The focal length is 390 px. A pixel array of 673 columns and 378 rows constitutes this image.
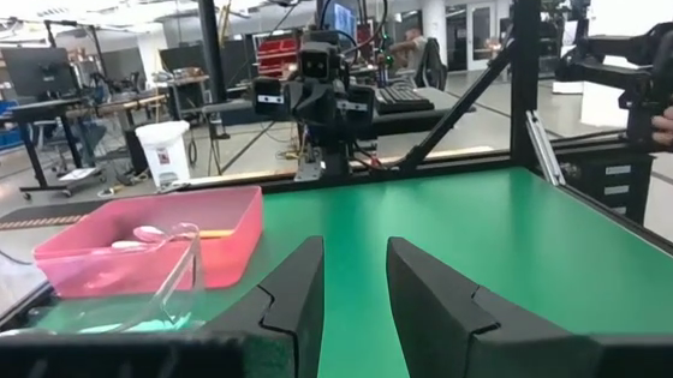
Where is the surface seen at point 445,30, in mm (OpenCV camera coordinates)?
(1290, -1890, 4652)

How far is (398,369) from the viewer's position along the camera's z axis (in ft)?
1.038

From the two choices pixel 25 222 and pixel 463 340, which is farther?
pixel 25 222

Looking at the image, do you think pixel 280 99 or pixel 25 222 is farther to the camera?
pixel 25 222

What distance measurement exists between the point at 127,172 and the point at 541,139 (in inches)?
177.21

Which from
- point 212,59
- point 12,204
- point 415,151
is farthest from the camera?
point 12,204

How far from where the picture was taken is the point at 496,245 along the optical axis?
486 mm

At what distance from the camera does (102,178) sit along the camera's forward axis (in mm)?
4244

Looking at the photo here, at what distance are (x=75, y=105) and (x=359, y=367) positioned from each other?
4.707 m

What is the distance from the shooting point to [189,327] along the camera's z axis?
1.302ft

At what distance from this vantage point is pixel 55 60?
12.168 feet

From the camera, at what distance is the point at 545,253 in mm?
457

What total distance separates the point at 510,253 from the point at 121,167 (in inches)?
190.75

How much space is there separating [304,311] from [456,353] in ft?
0.086

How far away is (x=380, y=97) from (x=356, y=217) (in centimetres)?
69.1

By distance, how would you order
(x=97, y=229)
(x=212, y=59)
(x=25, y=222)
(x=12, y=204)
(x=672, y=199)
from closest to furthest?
(x=97, y=229) → (x=212, y=59) → (x=672, y=199) → (x=25, y=222) → (x=12, y=204)

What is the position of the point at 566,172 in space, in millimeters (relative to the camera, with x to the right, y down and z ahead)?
(440, -32, 759)

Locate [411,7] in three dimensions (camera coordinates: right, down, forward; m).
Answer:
(0.873, -2.123, 4.549)

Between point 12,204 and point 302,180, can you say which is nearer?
point 302,180

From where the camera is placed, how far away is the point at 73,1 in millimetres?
4450

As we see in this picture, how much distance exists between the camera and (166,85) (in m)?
4.778

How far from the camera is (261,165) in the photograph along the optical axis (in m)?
3.970

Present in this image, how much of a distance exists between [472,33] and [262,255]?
4.904 meters
